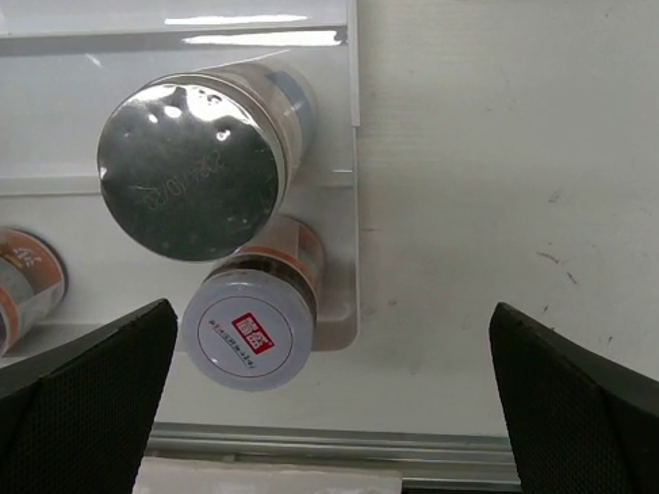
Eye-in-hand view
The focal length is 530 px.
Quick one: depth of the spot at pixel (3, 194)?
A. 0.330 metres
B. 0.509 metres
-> A
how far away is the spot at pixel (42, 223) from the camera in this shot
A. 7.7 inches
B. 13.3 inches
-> B
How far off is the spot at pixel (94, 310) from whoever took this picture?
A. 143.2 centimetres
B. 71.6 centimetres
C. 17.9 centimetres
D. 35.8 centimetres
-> D
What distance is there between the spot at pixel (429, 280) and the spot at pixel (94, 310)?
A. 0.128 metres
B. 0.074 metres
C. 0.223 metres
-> C
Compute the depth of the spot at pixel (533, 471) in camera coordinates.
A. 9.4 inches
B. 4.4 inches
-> B
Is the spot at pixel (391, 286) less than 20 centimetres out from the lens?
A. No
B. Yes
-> A
